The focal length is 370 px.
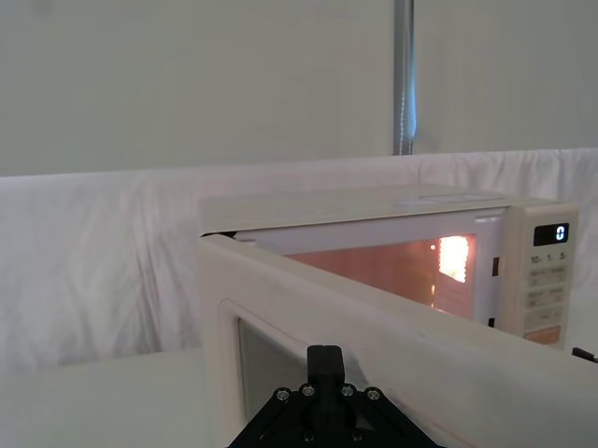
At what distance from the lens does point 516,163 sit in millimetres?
803

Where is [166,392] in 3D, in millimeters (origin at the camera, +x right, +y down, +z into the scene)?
(-189, 236, 515)

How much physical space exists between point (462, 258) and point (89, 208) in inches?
22.82

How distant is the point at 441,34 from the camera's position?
3.179 ft

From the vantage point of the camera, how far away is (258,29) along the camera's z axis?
2.868 ft

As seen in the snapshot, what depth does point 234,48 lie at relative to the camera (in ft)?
2.86

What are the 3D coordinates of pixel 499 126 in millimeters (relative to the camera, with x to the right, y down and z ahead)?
(569, -284, 1059)

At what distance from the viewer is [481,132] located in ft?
3.44

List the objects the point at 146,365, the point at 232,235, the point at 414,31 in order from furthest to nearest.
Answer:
the point at 414,31
the point at 146,365
the point at 232,235

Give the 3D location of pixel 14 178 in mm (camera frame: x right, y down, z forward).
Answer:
(-469, -75, 599)

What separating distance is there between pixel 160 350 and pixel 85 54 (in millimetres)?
638

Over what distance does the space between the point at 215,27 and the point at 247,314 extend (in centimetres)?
79.9

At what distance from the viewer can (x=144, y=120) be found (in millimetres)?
847

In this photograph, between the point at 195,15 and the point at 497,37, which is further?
the point at 497,37

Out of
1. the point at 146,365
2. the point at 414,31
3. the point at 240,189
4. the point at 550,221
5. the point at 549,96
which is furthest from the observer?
the point at 549,96

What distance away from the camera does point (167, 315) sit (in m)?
0.69

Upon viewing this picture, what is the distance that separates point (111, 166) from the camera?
0.84m

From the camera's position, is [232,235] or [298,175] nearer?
[232,235]

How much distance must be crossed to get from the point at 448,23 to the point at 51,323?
1131mm

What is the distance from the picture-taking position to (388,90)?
0.98m

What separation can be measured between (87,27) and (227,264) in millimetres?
775

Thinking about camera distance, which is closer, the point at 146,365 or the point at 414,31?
the point at 146,365

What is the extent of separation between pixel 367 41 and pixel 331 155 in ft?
1.00
